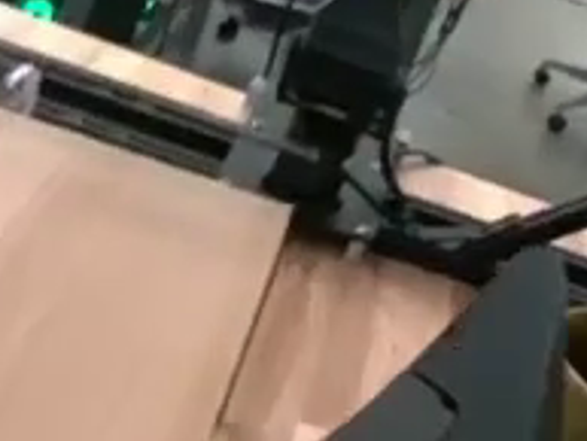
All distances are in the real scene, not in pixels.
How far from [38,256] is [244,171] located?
14.55 inches

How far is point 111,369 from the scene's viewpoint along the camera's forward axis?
1.300 feet

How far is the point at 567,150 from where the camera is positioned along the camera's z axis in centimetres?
321.8

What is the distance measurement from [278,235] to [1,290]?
133mm

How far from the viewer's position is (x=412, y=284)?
76.7cm

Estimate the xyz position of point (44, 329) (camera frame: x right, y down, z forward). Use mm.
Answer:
(-90, 40, 407)

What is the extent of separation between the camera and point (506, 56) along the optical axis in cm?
374.9

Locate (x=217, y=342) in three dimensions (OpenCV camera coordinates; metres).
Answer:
(-0.028, 0.048, 0.424)

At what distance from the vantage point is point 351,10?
0.74 m

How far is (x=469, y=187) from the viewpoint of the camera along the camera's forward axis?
0.91 metres

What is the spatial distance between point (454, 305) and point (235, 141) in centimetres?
22.6

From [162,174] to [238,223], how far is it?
4.7 centimetres

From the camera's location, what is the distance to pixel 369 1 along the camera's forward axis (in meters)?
0.73

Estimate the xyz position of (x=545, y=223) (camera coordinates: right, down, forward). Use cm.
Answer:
(20.0, 0.3, 76.9)

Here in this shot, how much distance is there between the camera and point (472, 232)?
0.81m

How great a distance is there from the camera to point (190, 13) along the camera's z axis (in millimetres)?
2685
